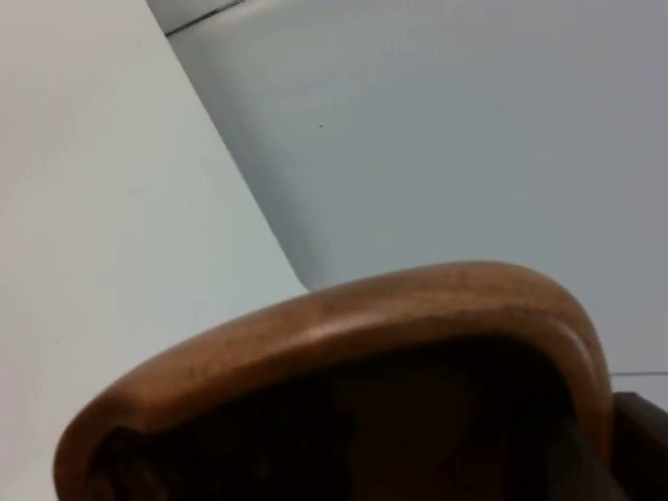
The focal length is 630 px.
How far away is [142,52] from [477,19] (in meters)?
0.248

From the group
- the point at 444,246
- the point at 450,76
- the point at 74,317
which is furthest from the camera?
the point at 444,246

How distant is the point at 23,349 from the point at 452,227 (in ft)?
1.088

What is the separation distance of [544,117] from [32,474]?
398mm

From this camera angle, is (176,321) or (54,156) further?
(176,321)

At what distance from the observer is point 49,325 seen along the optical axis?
39.8 centimetres

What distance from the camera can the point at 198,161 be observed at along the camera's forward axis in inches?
20.52

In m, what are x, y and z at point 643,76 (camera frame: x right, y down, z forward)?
(0.194, -0.120, 0.402)

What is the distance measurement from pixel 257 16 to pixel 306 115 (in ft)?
0.275

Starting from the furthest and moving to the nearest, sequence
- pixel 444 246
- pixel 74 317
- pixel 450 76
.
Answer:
pixel 444 246, pixel 450 76, pixel 74 317

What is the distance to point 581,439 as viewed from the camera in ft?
0.321

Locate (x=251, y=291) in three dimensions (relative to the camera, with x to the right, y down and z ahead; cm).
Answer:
(-7.2, 2.0, 55.6)

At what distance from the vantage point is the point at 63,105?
16.70 inches

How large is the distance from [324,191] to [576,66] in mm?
235

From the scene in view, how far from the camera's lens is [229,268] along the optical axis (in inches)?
21.14

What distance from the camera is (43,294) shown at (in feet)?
1.303

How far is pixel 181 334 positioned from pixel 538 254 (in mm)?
289

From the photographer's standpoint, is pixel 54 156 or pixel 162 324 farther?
pixel 162 324

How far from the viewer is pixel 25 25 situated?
1.338 ft

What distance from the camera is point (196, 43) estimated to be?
0.527 metres

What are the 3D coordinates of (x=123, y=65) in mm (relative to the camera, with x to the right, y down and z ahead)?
(-153, -149, 469)

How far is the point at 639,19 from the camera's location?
0.384m

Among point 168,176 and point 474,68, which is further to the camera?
point 168,176
